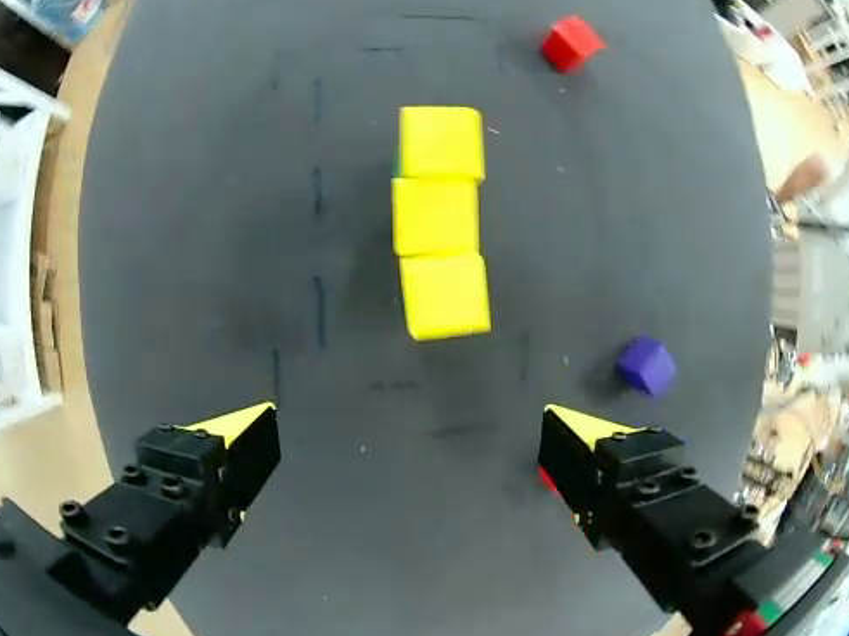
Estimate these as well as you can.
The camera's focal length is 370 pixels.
Q: To push the purple cube at <645, 365> closer to the yellow cube at <446, 303>, which way in the camera image should the gripper shove it, right or left? Format: JSON
A: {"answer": "left"}
Q: Moving sideways, through which edge could the red cube at <573, 40> leave the frame after the shorter trip: right or left? Format: JSON
A: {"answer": "right"}
Q: If this photo were flipped upside down, would the yellow cube at <446, 303> appear below the red cube at <573, 40>? Format: JSON
A: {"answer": "no"}
Q: Swinging the camera left or right would put the purple cube at <645, 365> farther from the centre of view. Which is it? Format: JSON
A: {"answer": "left"}
Q: Swinging the camera left or right: which one points it more away from the red cube at <573, 40>? Format: JSON
A: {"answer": "left"}
Q: In a depth map from this camera where larger values mean farther, would the purple cube at <645, 365> have a smaller value than the yellow cube at <446, 303>? Format: JSON
A: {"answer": "no"}
